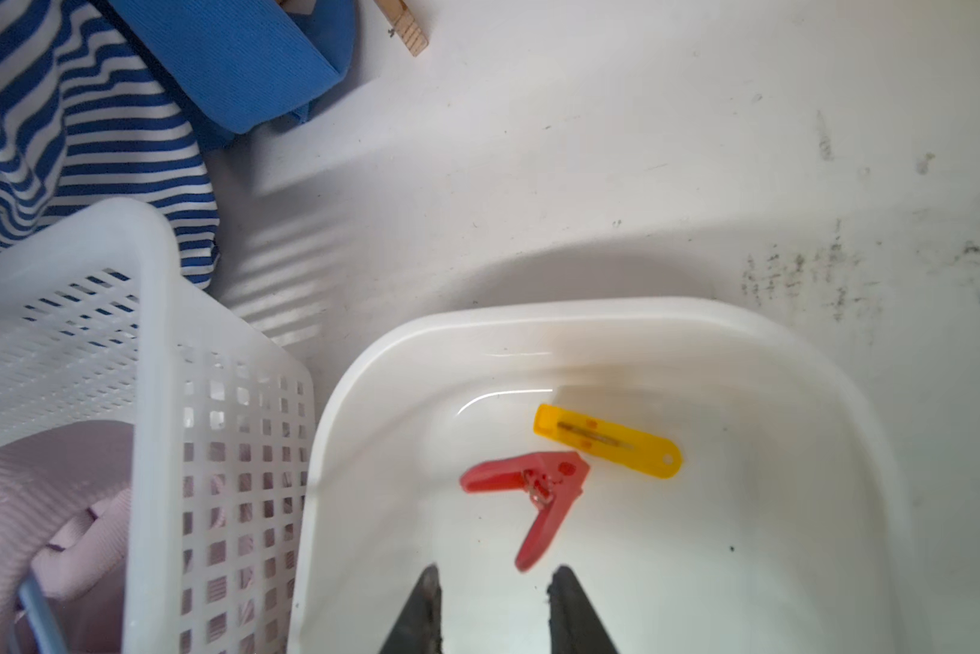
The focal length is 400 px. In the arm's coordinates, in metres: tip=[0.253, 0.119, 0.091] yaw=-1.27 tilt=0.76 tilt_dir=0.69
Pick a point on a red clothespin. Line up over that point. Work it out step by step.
Red clothespin: at (537, 481)
Spot straight below the gripper: (557, 532)
Gap right in the picture ≈ -0.008 m
Gap up in the picture ≈ 0.019 m
Picture right, in the arm's axes = (cos(yaw), sin(yaw)) = (cos(-1.27), sin(-1.27)) = (0.296, -0.955)
Picture up, in the arm's axes = (-sin(yaw), cos(yaw)) = (0.955, 0.296)
Move = gap right × picture right + gap up × picture up = -0.008 × (0.296, -0.955) + 0.019 × (0.955, 0.296) = (0.016, 0.013) m
Goal = tip + move = (0.253, 0.119) + (0.016, 0.013) = (0.269, 0.132) m
Distance to move = √(0.016² + 0.013²) = 0.021 m
Lined up already (within 0.02 m)? 0.021 ≥ 0.02, so no
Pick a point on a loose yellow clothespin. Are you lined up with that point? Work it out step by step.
Loose yellow clothespin: at (605, 440)
Spot straight below the gripper: (557, 532)
Gap right in the picture ≈ 0.021 m
Gap up in the picture ≈ 0.034 m
Picture right, in the arm's axes = (cos(yaw), sin(yaw)) = (cos(-1.27), sin(-1.27)) = (0.296, -0.955)
Picture up, in the arm's axes = (-sin(yaw), cos(yaw)) = (0.955, 0.296)
Move = gap right × picture right + gap up × picture up = 0.021 × (0.296, -0.955) + 0.034 × (0.955, 0.296) = (0.039, -0.010) m
Goal = tip + move = (0.253, 0.119) + (0.039, -0.010) = (0.292, 0.109) m
Distance to move = √(0.039² + (-0.010)²) = 0.040 m
Lined up (within 0.02 m)? 0.040 ≥ 0.02, so no
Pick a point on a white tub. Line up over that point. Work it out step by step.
White tub: at (350, 400)
Spot straight below the gripper: (557, 532)
Gap right in the picture ≈ -0.060 m
Gap up in the picture ≈ 0.045 m
Picture right, in the arm's axes = (cos(yaw), sin(yaw)) = (cos(-1.27), sin(-1.27)) = (0.296, -0.955)
Picture up, in the arm's axes = (-sin(yaw), cos(yaw)) = (0.955, 0.296)
Move = gap right × picture right + gap up × picture up = -0.060 × (0.296, -0.955) + 0.045 × (0.955, 0.296) = (0.025, 0.071) m
Goal = tip + move = (0.253, 0.119) + (0.025, 0.071) = (0.278, 0.190) m
Distance to move = √(0.025² + 0.071²) = 0.075 m
Lined up already (within 0.02 m)? 0.075 ≥ 0.02, so no
